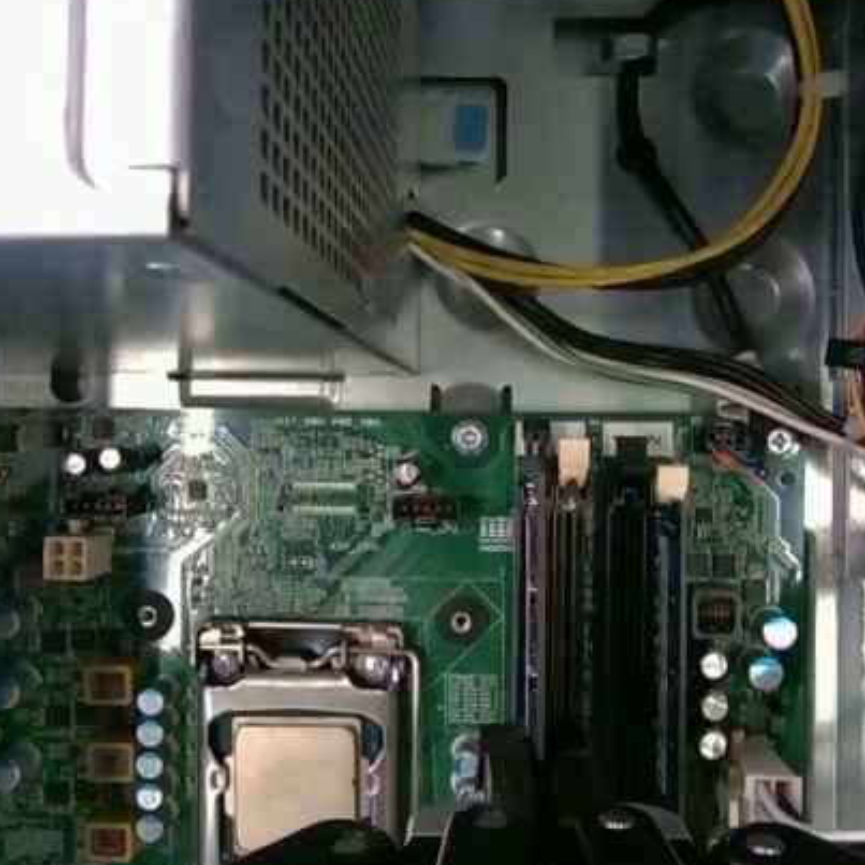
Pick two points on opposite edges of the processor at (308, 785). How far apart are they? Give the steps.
Real size ≈ 2.9 cm
Endpoints: (230, 785), (357, 785)
Size in pixels = 357 - 230 = 127 px
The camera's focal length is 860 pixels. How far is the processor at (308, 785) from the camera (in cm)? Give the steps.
Depth = focal length · real size / size in pixels = 860 · 2.9 / 127 = 19.6 cm
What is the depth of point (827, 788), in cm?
20.5
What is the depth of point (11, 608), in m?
0.200
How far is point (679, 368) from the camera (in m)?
0.198
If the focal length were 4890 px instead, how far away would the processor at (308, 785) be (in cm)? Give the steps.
Depth = focal length · real size / size in pixels = 4890 · 2.9 / 127 = 111.7 cm
